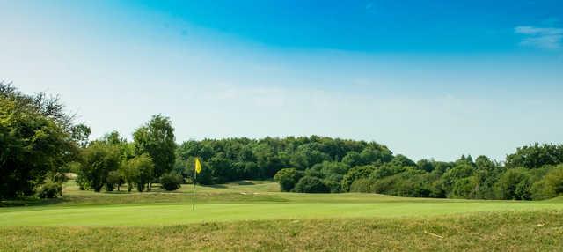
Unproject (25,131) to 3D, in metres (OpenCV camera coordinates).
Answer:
(-19.69, 0.44, 37.34)

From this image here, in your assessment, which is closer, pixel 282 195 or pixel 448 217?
pixel 448 217

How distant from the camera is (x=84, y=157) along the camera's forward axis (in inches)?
1861

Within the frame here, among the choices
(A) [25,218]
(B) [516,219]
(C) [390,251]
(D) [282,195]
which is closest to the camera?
(C) [390,251]

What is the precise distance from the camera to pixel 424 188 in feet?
228

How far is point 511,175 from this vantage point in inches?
2457

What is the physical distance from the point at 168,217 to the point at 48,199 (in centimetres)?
2468

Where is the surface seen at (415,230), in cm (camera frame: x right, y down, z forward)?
(394, 306, 1423)

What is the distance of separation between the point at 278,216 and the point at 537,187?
4742 cm

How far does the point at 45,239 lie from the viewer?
14.4 metres

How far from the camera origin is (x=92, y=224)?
50.9ft

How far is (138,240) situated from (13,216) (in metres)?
8.55

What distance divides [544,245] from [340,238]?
5466 millimetres

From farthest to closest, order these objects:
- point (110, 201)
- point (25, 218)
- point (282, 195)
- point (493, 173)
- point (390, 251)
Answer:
point (493, 173)
point (282, 195)
point (110, 201)
point (25, 218)
point (390, 251)

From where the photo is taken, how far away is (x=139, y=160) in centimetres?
5225

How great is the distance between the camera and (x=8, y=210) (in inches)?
1017

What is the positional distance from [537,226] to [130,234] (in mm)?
12184

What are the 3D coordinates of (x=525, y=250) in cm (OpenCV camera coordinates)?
(648, 330, 1286)

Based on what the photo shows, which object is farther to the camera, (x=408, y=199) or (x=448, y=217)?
(x=408, y=199)

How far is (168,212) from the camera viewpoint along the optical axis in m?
18.4

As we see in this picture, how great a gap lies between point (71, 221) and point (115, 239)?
326 cm

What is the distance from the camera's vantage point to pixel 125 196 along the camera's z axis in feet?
122

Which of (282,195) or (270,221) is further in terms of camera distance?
(282,195)
